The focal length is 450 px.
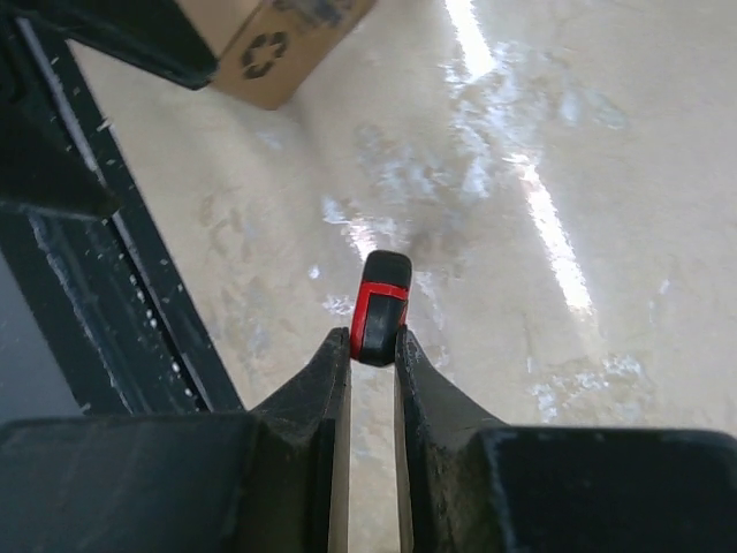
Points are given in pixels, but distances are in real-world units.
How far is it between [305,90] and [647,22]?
0.709 feet

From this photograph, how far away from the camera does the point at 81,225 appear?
0.373m

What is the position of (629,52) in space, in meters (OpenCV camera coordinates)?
(0.151, -0.138, 0.268)

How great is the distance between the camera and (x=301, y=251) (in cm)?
33.9

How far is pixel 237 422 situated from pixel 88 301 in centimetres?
42.1

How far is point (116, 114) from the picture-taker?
35.2 centimetres

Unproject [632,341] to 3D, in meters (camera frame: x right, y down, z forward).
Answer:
(0.169, 0.038, 0.298)

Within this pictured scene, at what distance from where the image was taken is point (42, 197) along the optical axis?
16.9cm

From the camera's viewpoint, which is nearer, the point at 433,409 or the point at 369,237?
the point at 433,409

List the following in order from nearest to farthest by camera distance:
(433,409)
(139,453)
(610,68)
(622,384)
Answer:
(139,453) → (433,409) → (610,68) → (622,384)

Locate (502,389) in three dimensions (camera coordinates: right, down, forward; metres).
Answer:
(0.090, 0.076, 0.325)

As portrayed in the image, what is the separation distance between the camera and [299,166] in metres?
0.327

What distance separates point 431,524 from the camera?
0.203 ft

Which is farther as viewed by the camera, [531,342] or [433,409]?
[531,342]

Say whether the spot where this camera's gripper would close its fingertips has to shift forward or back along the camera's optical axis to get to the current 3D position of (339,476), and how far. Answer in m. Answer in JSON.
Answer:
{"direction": "back", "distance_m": 0.067}

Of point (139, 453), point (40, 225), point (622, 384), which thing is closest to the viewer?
point (139, 453)

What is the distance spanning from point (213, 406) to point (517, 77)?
34.2 cm

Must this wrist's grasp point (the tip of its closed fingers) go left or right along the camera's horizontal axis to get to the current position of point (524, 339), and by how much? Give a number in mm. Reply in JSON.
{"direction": "right", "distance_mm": 103}

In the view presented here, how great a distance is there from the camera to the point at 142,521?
30 millimetres

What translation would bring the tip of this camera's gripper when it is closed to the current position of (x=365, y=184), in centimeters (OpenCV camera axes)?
(-0.7, -8.7, 16.9)

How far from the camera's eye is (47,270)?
1.269 feet

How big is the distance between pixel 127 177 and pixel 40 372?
204mm

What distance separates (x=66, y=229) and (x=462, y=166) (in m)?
0.328

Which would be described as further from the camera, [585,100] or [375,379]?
[375,379]

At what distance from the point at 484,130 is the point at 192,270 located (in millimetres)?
245

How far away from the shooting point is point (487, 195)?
0.302m

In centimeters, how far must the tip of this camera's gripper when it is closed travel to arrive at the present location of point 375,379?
20.4
